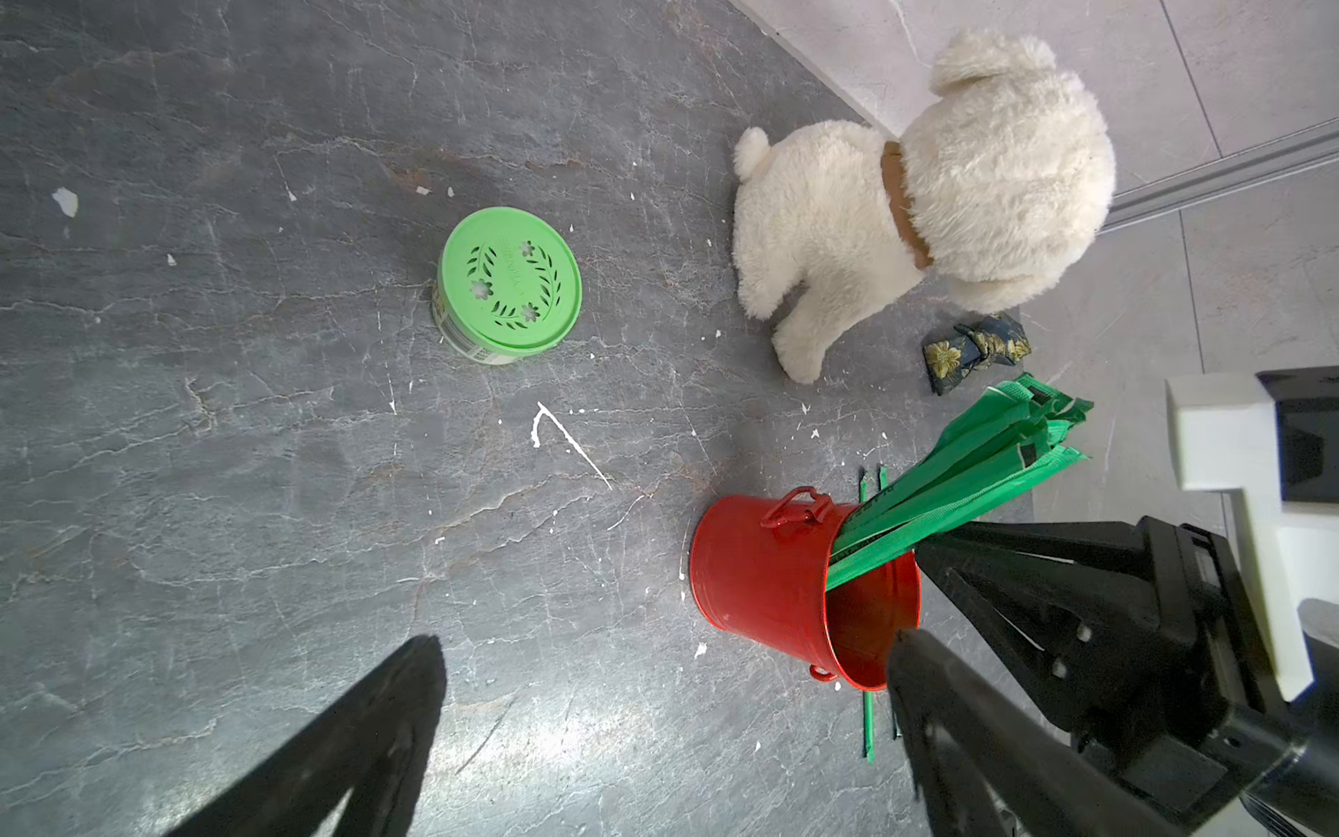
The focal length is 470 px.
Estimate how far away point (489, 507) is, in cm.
25.6
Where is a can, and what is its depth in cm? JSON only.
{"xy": [759, 573], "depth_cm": 27.1}
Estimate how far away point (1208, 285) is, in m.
0.633
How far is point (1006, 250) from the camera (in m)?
0.284
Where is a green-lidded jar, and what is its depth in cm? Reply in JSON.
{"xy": [508, 282], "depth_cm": 22.4}
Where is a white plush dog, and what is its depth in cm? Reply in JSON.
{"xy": [904, 195], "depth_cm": 30.6}
